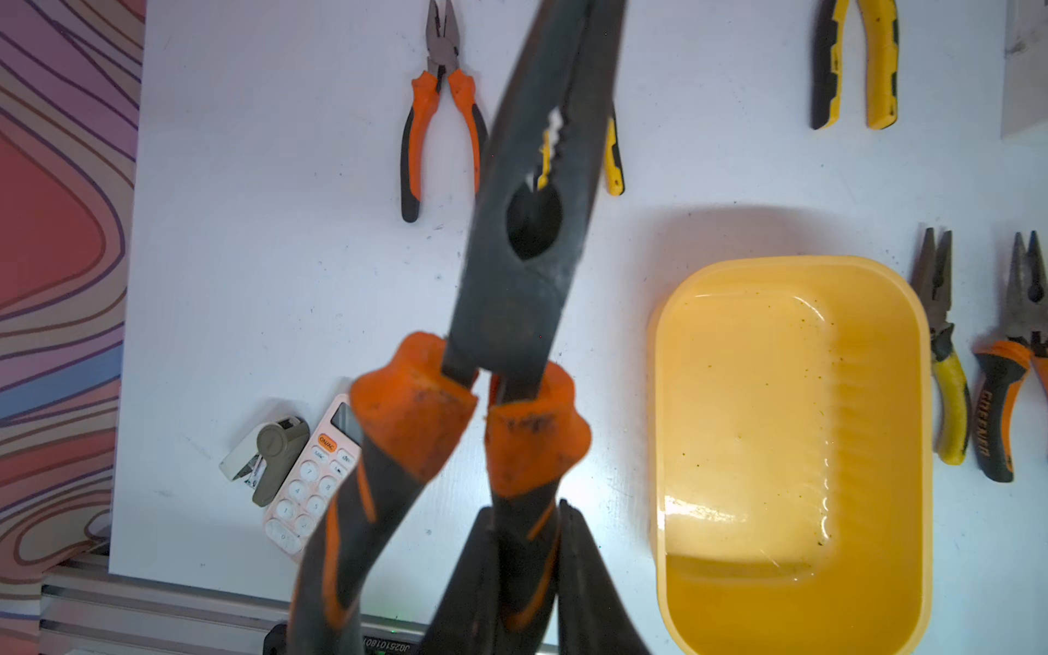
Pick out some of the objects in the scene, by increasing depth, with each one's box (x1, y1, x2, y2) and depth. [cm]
- yellow and black pliers: [912, 228, 972, 466], 27.2 cm
- yellow and black pliers: [812, 0, 899, 129], 27.5 cm
- yellow plastic bin: [651, 257, 932, 655], 28.2 cm
- pink calculator: [263, 394, 362, 562], 29.4 cm

